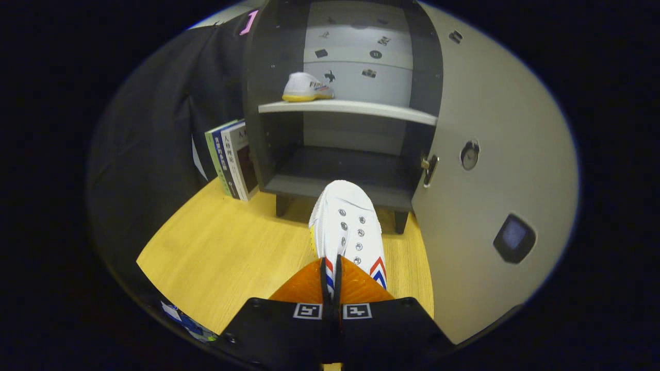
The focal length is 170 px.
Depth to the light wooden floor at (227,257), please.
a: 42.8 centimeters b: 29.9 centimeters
b
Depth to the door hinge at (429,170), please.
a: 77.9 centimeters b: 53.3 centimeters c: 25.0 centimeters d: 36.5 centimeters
c
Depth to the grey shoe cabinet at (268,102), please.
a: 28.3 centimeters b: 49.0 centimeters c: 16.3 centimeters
a
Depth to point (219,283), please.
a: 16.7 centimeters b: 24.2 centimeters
b
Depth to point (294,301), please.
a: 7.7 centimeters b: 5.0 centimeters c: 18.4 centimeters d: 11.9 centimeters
a
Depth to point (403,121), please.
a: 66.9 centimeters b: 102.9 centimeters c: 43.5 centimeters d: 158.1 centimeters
c
